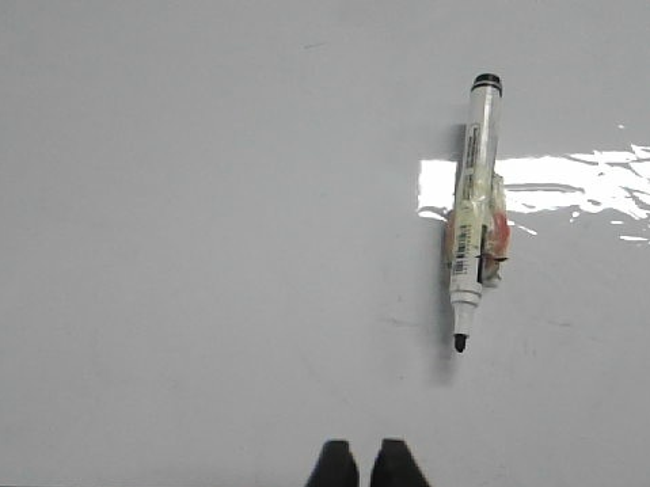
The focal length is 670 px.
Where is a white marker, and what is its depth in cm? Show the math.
Pixel: (475, 219)
Opposite edges: (454, 211), (491, 214)
Size in pixels = sqrt((491 - 454)^2 + (214 - 211)^2) = 37 px
Actual size ≈ 1.6 cm
Depth = focal length * actual size / size in pixels = 670 * 1.6 / 37 = 29.0 cm
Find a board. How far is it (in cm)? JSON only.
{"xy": [135, 244], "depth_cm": 32.5}
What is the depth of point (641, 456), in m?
0.291
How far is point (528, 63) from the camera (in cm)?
35.8
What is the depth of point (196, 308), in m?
0.315
